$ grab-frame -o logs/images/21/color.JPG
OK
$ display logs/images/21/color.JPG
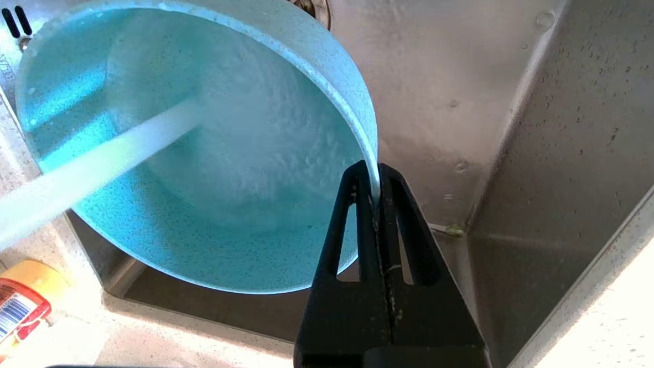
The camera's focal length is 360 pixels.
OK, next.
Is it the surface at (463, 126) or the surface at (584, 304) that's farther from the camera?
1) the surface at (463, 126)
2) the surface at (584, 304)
1
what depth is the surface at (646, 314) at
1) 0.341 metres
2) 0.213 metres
2
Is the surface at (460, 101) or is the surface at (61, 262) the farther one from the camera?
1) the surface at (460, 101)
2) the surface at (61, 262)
1
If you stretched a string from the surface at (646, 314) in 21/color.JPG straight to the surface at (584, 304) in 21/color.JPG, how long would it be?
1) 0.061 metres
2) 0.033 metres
2
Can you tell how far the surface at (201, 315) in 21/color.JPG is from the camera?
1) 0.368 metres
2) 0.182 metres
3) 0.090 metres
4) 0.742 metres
1
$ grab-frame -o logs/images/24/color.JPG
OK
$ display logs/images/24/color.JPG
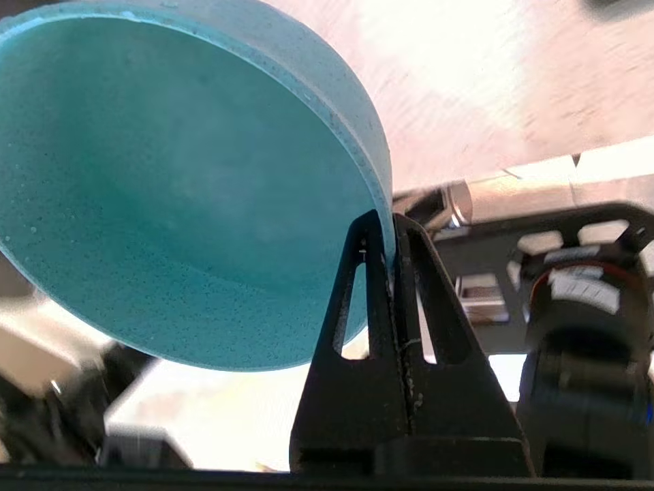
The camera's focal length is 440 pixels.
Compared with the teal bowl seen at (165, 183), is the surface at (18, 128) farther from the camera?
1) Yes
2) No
2
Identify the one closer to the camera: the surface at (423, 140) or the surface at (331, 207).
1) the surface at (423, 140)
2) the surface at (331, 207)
2
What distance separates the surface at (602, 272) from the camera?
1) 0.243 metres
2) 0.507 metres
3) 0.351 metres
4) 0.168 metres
3
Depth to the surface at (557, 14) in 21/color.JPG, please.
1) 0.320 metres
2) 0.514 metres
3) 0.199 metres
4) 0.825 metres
1
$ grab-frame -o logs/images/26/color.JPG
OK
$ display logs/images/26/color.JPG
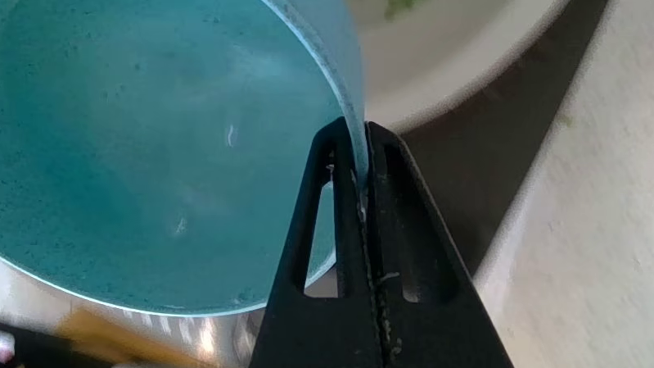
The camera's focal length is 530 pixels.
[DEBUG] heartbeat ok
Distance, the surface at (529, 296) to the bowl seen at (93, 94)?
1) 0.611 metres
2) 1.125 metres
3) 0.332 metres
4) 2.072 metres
3
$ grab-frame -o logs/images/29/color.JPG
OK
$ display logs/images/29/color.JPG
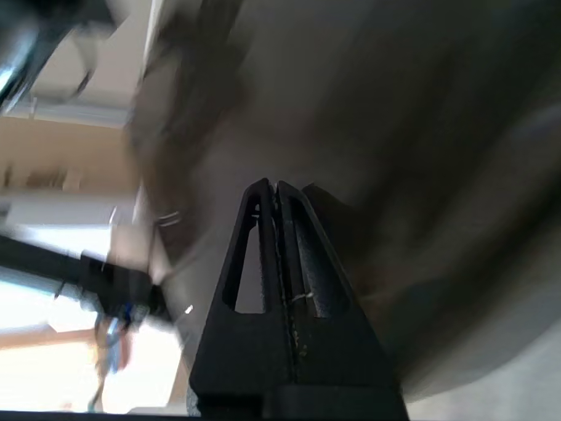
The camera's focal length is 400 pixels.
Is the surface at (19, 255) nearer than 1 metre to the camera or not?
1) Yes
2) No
1
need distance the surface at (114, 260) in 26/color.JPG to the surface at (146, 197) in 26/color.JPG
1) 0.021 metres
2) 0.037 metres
1
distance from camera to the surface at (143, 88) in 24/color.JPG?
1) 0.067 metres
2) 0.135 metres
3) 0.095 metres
2
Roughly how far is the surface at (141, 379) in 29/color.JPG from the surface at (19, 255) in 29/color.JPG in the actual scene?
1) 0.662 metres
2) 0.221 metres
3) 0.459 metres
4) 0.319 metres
1
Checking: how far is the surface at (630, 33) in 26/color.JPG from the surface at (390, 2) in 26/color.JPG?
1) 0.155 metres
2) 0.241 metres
1
